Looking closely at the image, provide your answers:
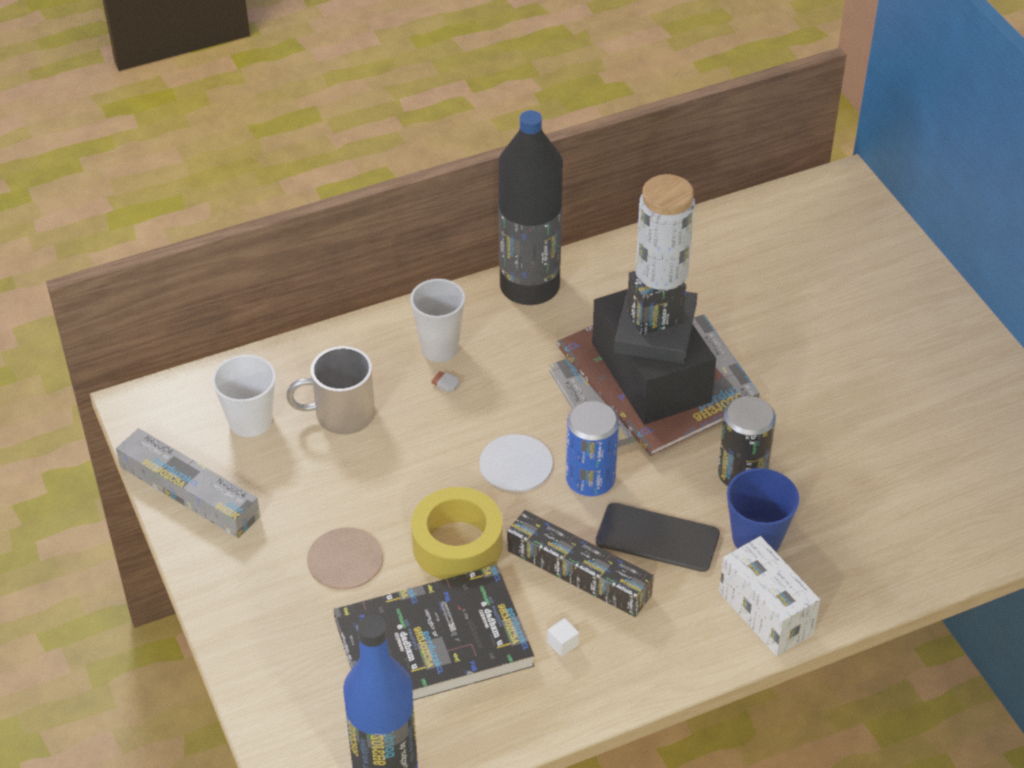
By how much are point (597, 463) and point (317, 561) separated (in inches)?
14.90

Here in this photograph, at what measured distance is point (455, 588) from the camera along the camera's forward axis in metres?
2.437

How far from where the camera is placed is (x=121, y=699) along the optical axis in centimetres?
314.9

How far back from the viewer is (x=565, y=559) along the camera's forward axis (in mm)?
2440

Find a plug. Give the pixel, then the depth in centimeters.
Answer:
(446, 381), 268.6 centimeters

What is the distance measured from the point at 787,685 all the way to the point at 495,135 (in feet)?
4.735

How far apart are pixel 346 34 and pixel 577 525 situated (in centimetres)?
206.7

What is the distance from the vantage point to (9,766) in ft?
10.058

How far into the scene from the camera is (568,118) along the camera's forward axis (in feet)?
13.505

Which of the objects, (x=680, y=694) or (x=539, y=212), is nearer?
(x=680, y=694)

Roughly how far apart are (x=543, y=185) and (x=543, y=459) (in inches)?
14.55

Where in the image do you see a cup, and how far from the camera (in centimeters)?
(761, 506), 252.1 centimeters

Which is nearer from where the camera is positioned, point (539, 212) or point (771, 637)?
point (771, 637)

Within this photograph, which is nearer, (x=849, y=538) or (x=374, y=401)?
(x=849, y=538)

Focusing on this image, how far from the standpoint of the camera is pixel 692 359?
2.577m

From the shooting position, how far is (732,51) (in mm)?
4266

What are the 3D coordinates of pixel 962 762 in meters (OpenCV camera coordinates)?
(0.706, 0.593, 3.065)

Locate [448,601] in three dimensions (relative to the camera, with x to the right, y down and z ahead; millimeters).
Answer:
(-79, 269, 2423)

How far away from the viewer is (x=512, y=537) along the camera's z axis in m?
2.476
